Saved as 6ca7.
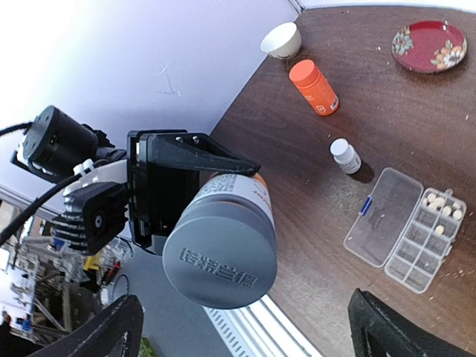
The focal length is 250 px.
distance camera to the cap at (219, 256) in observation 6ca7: 10.2 cm.
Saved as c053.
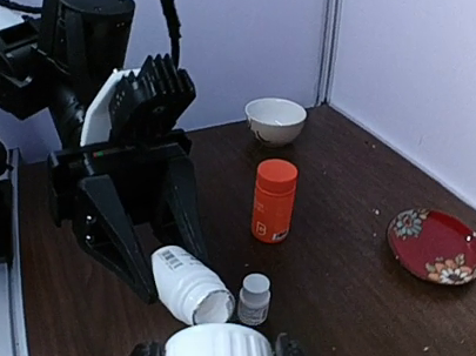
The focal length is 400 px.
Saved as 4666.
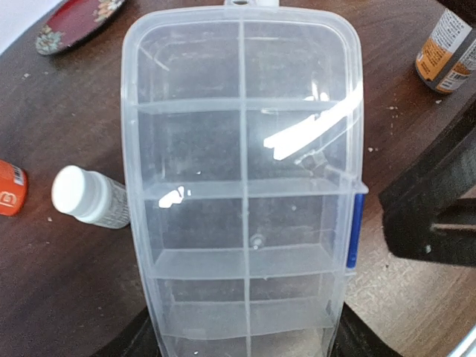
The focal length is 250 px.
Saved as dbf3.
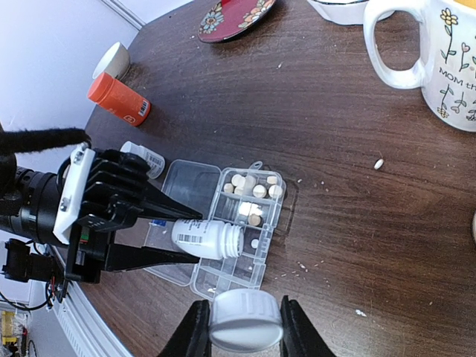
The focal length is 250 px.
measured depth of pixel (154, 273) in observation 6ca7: 62.8 cm.
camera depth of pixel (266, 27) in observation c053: 82.7 cm.
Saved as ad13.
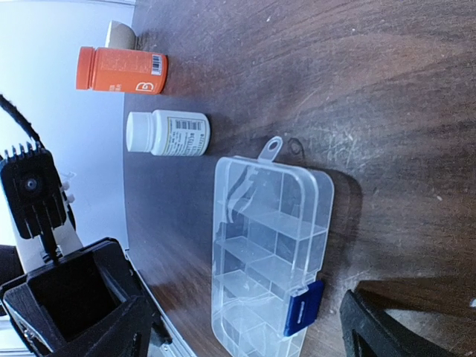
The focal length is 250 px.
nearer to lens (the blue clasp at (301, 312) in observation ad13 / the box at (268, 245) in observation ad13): The blue clasp.
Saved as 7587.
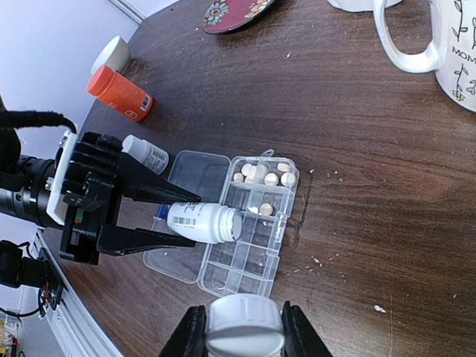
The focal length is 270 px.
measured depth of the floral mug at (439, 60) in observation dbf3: 11.6 cm.
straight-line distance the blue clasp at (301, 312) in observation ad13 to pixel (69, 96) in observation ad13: 68.2 cm.
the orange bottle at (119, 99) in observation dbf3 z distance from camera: 36.4 cm.
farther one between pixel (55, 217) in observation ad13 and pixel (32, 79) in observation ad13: Pixel (32, 79) in observation ad13.
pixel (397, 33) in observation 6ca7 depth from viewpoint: 39.1 cm.
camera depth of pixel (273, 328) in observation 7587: 7.7 cm.
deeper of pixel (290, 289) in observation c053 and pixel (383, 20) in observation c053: Pixel (383, 20) in observation c053.
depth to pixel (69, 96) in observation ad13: 51.7 cm.
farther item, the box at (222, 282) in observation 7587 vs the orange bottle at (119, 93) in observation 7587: The orange bottle.
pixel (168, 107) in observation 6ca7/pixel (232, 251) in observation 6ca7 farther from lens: Pixel (168, 107) in observation 6ca7.
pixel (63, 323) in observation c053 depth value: 41.5 cm.
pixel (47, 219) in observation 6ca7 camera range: 59.6 cm.
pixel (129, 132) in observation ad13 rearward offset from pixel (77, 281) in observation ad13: 3.9 cm.
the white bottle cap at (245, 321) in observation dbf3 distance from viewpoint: 7.6 cm.
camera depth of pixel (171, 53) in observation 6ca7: 63.1 cm.
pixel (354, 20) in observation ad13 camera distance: 8.5 cm.
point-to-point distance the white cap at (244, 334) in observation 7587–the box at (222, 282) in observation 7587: 16.1 cm.
